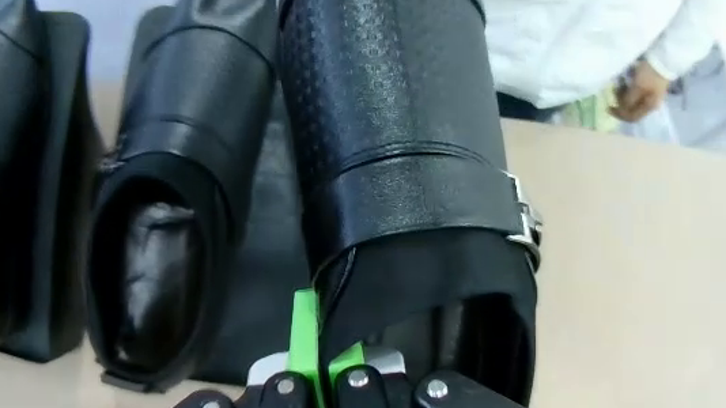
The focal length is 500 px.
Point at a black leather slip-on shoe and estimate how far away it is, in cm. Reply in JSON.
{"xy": [174, 182], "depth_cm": 21.9}
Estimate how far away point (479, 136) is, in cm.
12.9
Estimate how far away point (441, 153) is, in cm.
12.2
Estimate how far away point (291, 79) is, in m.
0.150
